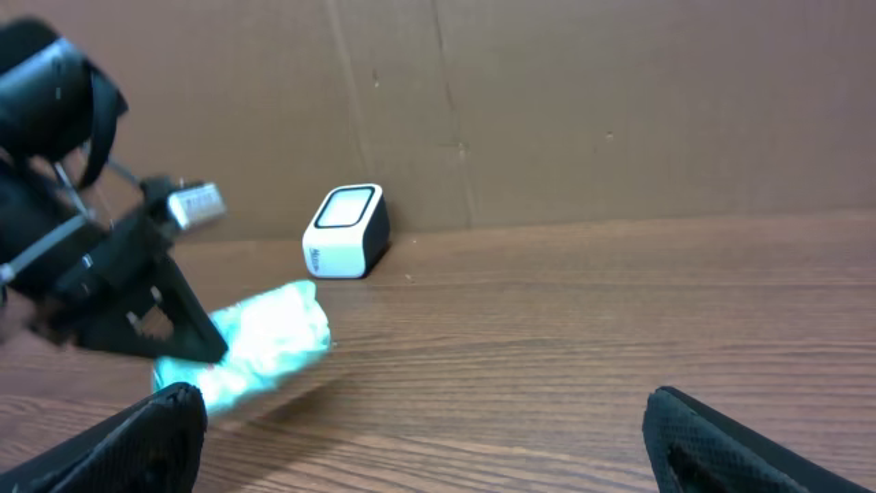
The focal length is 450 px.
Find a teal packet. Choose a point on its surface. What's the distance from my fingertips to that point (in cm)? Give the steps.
Where the fingertips would meet: pixel (433, 407), depth ~ 9.5 cm
Teal packet: pixel (271, 327), depth ~ 29.6 cm
Ahead = object depth - fingertip depth = 29.6 - 9.5 = 20.1 cm
Right of the fingertips ~ -10.8 cm
Down from the fingertips ~ 2.1 cm
Straight-line distance = sqrt(ahead**2 + right**2 + down**2) = sqrt(20.1**2 + (-10.8)**2 + 2.1**2) = 22.9 cm
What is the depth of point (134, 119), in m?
0.79
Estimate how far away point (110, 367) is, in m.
0.49
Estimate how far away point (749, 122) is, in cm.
50.4
